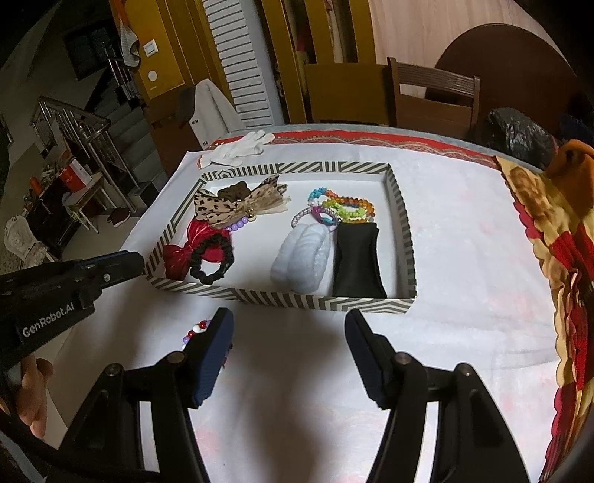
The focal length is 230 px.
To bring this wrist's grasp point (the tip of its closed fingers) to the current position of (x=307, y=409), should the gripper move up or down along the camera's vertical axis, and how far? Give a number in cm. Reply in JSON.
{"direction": "down", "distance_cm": 10.6}

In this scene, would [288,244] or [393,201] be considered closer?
[288,244]

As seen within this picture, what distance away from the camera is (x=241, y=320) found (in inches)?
9.46

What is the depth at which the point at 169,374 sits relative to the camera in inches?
2.57

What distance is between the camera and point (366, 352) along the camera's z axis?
0.274 feet

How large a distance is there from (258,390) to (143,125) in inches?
125.80

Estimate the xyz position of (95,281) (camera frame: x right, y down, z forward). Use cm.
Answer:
(-11.0, 1.5, 9.5)

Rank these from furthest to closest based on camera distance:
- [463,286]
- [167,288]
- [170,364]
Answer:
[167,288]
[463,286]
[170,364]

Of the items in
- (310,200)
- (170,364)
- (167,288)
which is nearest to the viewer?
(170,364)

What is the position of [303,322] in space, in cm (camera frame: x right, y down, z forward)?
(1.7, 7.0, 22.7)

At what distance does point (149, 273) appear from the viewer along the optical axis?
27.7 centimetres

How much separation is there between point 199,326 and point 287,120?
120.8cm

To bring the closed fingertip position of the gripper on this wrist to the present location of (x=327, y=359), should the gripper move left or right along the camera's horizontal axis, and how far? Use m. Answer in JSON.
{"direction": "right", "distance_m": 0.038}

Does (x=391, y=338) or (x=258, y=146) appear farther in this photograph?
(x=258, y=146)

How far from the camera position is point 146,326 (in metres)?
0.255

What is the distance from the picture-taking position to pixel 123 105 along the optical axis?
2151mm

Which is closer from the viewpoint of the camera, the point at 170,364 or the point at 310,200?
the point at 170,364

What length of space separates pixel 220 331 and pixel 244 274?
179mm

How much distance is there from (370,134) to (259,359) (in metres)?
0.507

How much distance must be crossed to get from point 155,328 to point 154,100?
124.3 centimetres

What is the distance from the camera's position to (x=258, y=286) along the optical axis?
0.262m

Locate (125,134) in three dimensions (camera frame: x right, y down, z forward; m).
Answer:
(-1.956, -1.448, 1.955)

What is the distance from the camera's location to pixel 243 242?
30.8cm

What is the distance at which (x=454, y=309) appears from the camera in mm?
196

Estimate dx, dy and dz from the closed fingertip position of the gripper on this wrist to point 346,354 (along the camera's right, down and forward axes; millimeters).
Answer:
(56, 60, 69)

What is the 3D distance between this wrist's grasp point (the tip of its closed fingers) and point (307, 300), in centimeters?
8.4

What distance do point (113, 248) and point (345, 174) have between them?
2.174m
